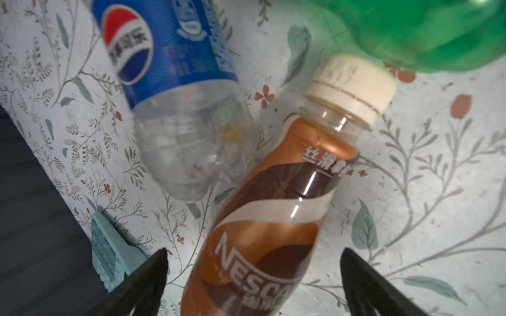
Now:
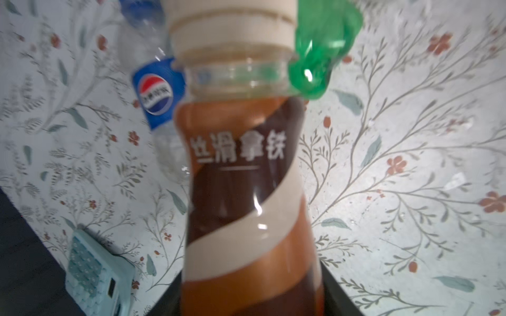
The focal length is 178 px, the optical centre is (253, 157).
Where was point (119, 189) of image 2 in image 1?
[129, 177]
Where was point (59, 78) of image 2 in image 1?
[61, 39]
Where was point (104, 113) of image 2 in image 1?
[107, 84]
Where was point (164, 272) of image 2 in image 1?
[177, 274]
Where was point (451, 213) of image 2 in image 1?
out of view
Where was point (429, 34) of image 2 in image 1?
out of view
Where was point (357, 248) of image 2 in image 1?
out of view
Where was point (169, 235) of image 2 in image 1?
[182, 238]
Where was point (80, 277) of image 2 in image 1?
[101, 259]
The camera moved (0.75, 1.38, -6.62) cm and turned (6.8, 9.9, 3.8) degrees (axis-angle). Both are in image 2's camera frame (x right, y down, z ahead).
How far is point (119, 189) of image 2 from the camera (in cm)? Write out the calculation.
Match in image 1: (129, 177)
Lens distortion: small
Without the rotation = (129, 177) rotated by (-6.8, -9.9, -3.8) degrees = (75, 215)
Disparity in x = 75 − 119 = -44 px
Pixels from centre = 75 − 253 = -178 px
Depth = (focal length × move right − pixels from centre × move ahead) ÷ disparity = (178 × 0.75 − (-178) × (-6.62)) ÷ (-44) = (133.5 − 1178.36) ÷ (-44) = -1044.86 ÷ (-44) = 23.7 cm
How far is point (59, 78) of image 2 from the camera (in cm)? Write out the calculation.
Match in image 1: (61, 39)
Lens distortion: small, but non-square pixels can throw off triangulation
Depth ≈ 22.9 cm
